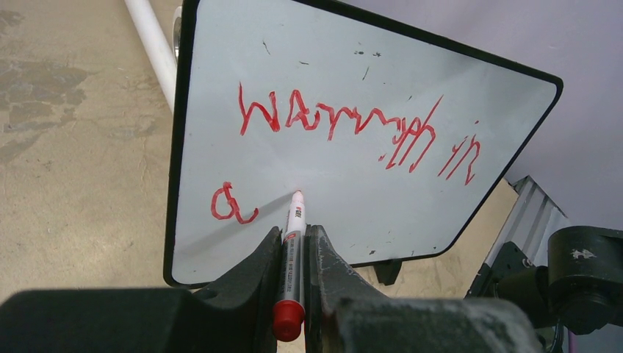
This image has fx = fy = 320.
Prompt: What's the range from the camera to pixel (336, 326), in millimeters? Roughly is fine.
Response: 34

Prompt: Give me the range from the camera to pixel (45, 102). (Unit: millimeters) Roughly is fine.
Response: 277

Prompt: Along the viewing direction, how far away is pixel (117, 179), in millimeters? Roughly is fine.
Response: 271

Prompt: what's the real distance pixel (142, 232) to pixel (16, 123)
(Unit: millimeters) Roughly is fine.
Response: 138

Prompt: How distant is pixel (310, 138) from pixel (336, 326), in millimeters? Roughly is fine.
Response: 168

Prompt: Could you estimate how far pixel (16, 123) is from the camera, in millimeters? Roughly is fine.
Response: 258

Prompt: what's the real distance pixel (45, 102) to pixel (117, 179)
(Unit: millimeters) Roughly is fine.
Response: 96

